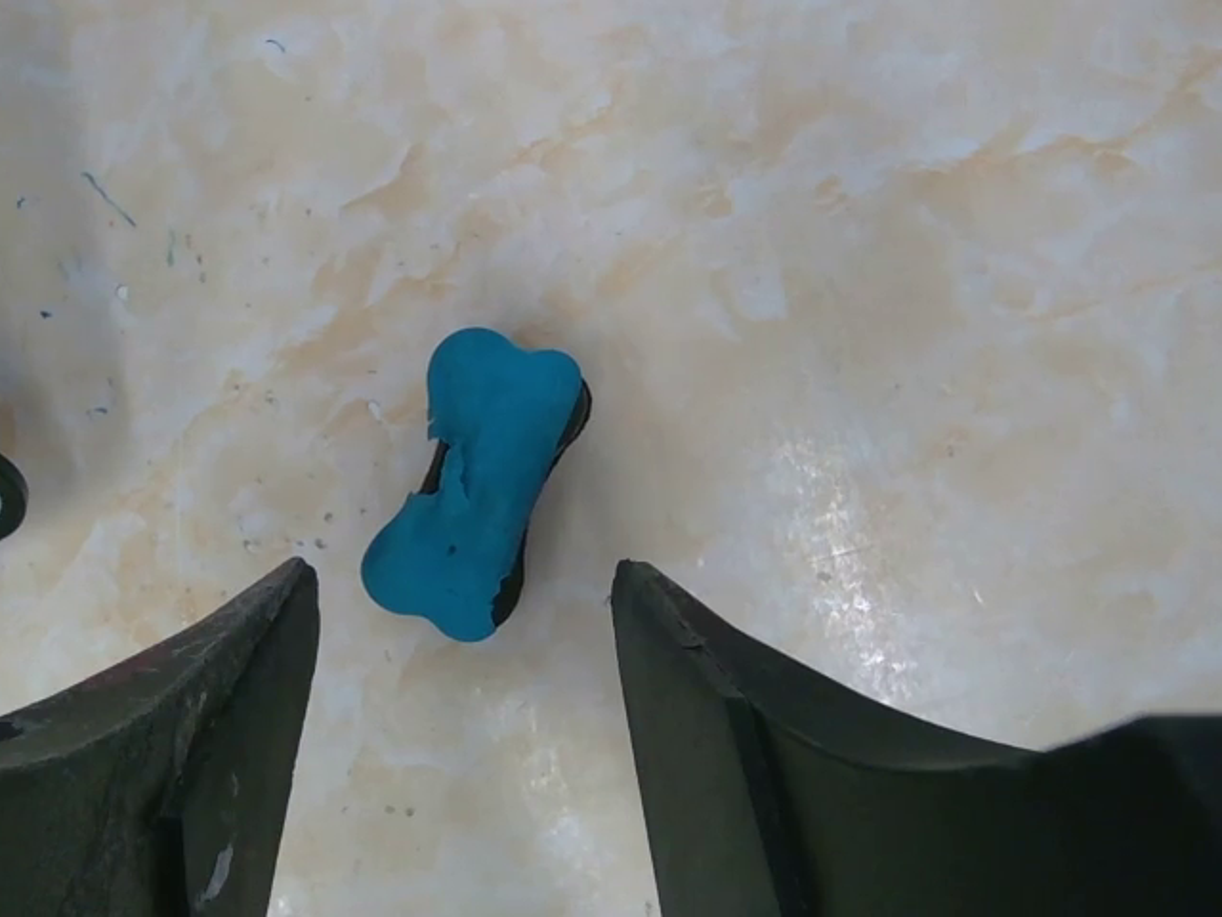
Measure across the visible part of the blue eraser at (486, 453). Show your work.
Real size ≈ 7.0 cm
Opposite edges: (431, 620), (522, 349)
Apparent size = √((522 − 431)² + (620 − 349)²) = 286 px
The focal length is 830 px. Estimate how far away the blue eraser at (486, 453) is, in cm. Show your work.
Depth = focal length × real size ÷ apparent size = 830 × 7.0 ÷ 286 = 20.3 cm
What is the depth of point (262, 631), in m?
0.114
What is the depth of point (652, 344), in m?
0.214
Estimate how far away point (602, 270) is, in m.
0.216
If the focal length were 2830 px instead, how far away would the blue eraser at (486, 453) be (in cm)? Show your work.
Depth = focal length × real size ÷ apparent size = 2830 × 7.0 ÷ 286 = 69.3 cm
